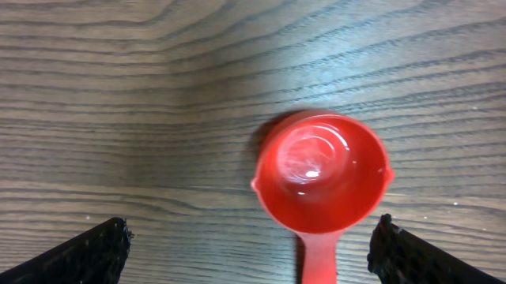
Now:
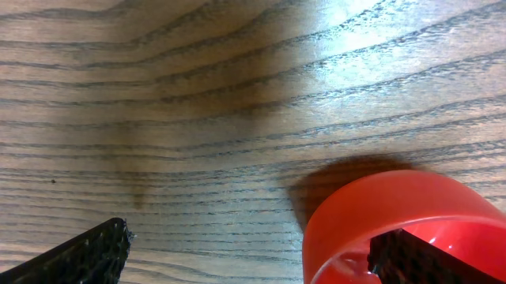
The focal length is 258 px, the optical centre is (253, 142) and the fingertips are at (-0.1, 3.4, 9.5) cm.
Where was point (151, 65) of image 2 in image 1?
[168, 53]
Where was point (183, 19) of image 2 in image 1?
[189, 27]
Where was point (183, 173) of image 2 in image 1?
[182, 125]
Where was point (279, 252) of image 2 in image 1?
[245, 186]
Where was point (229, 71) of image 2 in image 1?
[215, 57]
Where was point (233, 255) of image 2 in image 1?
[213, 190]
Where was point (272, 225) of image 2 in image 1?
[239, 163]
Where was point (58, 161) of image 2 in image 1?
[99, 116]
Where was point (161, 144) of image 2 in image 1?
[169, 104]
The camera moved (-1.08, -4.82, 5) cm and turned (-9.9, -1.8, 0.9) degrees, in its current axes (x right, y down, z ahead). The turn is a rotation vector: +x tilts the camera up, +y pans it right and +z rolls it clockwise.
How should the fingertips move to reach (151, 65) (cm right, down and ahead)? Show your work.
In image 1: (168, 53)
Lens distortion: small
Without the rotation = (168, 53) rotated by (9.9, 1.8, -0.9) degrees = (169, 2)
Parallax in y = 2 - 65 = -63 px
Pixels from centre = 2 - 142 = -140 px
Depth = (focal length * move down - pixels from centre * move ahead) / parallax = (258 * (-4.82) - (-140) * 5) / (-63) = (-1243.56 - (-700)) / (-63) = -543.56 / (-63) = 8.6 cm
Right of the camera = (x - centre x) * depth / focal length = (151 - 253) * 8.6 / 258 = -3.4 cm
Down from the camera = (y - centre y) * depth / focal length = (65 - 142) * 8.6 / 258 = -2.6 cm
Offset = (right, down, depth) - fingertips = (-3.4, -2.6, 8.6) - (-0.1, 3.4, 9.5) = (-3.3, -6.0, -0.9) cm
Would closing now pinch that exact spot? no
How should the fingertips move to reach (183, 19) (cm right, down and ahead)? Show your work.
In image 1: (189, 27)
Lens distortion: small
Without the rotation = (189, 27) rotated by (9.9, 1.8, -0.9) degrees = (189, -29)
Parallax in y = -29 - 19 = -48 px
Pixels from centre = -29 - 142 = -171 px
Depth = (focal length * move down - pixels from centre * move ahead) / parallax = (258 * (-4.82) - (-171) * 5) / (-48) = (-1243.56 - (-855)) / (-48) = -388.56 / (-48) = 8.1 cm
Right of the camera = (x - centre x) * depth / focal length = (183 - 253) * 8.1 / 258 = -2.2 cm
Down from the camera = (y - centre y) * depth / focal length = (19 - 142) * 8.1 / 258 = -3.9 cm
Offset = (right, down, depth) - fingertips = (-2.2, -3.9, 8.1) - (-0.1, 3.4, 9.5) = (-2.1, -7.3, -1.4) cm
Would closing now pinch that exact spot? no
